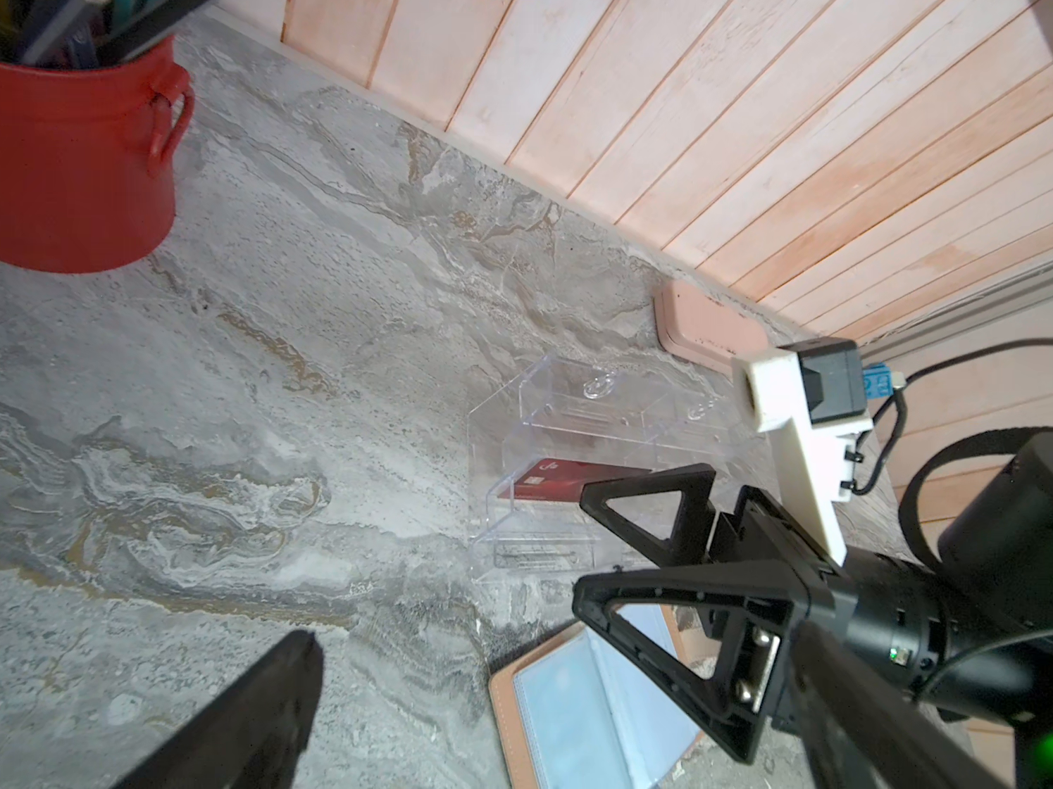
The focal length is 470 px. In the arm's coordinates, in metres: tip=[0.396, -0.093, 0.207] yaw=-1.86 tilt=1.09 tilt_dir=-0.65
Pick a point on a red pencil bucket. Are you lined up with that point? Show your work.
Red pencil bucket: pixel (31, 153)
Spot straight below the gripper: (332, 653)
Offset right in the picture ≈ -0.152 m
Offset up in the picture ≈ 0.146 m
Picture right, in the arm's axes = (cos(yaw), sin(yaw)) = (cos(-1.86), sin(-1.86)) = (-0.285, -0.958)
Picture up, in the arm's axes = (-sin(yaw), cos(yaw)) = (0.958, -0.285)
Move = offset right · picture right + offset up · picture up = -0.152 · (-0.285, -0.958) + 0.146 · (0.958, -0.285) = (0.183, 0.104) m
New position = tip + move = (0.396, -0.093) + (0.183, 0.104) = (0.579, 0.011) m
Distance to move = √(0.183² + 0.104²) = 0.210 m
Lined up (within 0.02 m)? 0.210 ≥ 0.02, so no
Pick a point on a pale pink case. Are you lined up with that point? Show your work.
Pale pink case: pixel (707, 333)
Spot straight below the gripper: (332, 653)
Offset right in the picture ≈ 0.293 m
Offset up in the picture ≈ 0.266 m
Picture right, in the arm's axes = (cos(yaw), sin(yaw)) = (cos(-1.86), sin(-1.86)) = (-0.285, -0.958)
Picture up, in the arm's axes = (-sin(yaw), cos(yaw)) = (0.958, -0.285)
Move = offset right · picture right + offset up · picture up = 0.293 · (-0.285, -0.958) + 0.266 · (0.958, -0.285) = (0.171, -0.357) m
New position = tip + move = (0.396, -0.093) + (0.171, -0.357) = (0.567, -0.450) m
Distance to move = √(0.171² + (-0.357)²) = 0.396 m
Lined up (within 0.02 m)? 0.396 ≥ 0.02, so no
